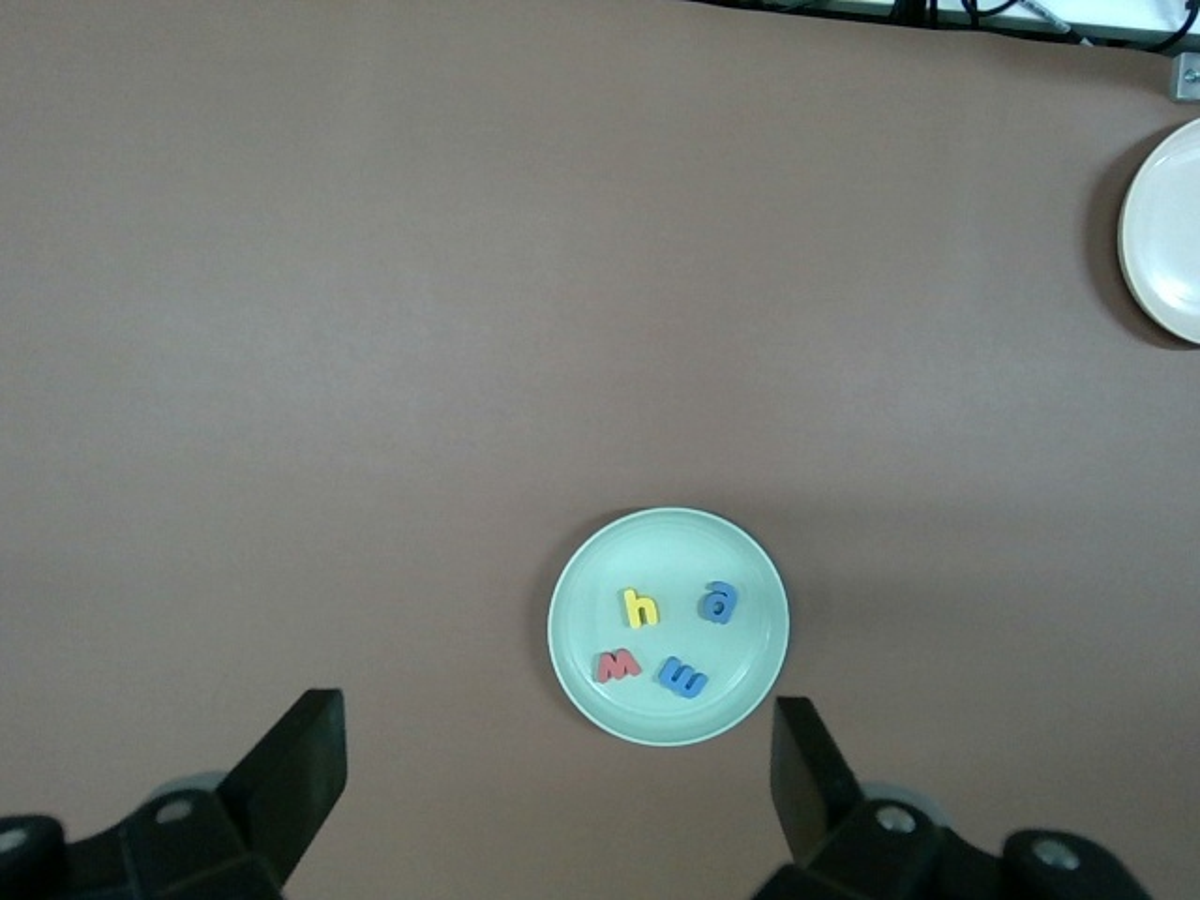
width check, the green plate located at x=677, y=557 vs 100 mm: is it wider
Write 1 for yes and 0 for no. 1
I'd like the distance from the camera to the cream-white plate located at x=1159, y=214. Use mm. 633 mm.
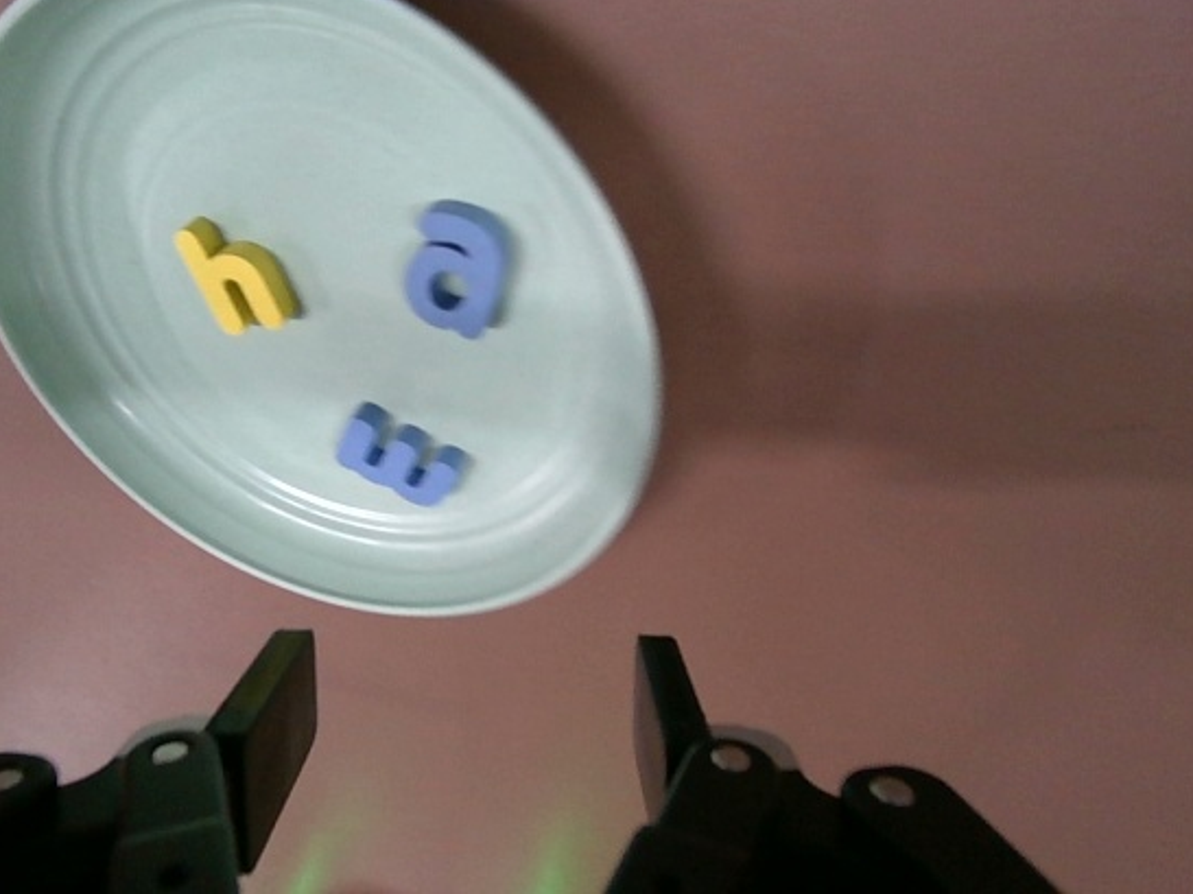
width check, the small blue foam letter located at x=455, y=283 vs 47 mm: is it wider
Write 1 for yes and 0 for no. 0
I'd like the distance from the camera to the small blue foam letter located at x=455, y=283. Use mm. 220 mm.
